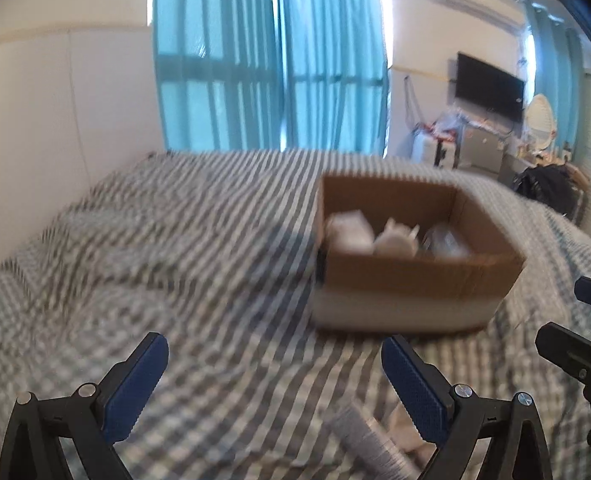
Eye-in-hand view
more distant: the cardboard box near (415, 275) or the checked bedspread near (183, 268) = checked bedspread
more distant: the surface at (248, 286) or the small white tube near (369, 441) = surface at (248, 286)
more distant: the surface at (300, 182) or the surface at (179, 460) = surface at (300, 182)
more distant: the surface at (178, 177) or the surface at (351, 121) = surface at (351, 121)
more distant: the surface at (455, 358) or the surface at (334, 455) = surface at (455, 358)
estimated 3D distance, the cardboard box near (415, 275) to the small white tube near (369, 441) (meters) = 0.135
